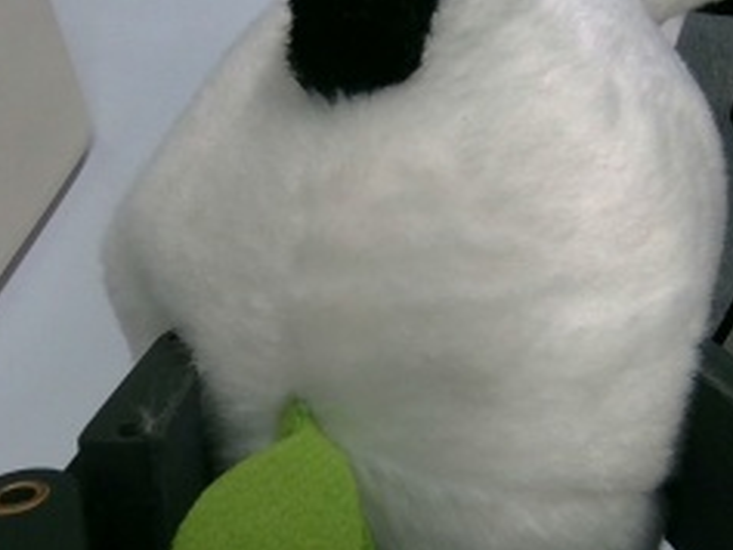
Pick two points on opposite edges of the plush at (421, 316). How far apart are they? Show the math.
Real size ≈ 8.0 cm
Edge pixels: (122, 316), (706, 316)
Size in the image = 706 − 122 = 584 px
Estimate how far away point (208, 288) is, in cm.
8.5
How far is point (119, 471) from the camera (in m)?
0.07
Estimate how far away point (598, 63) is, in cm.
7.2
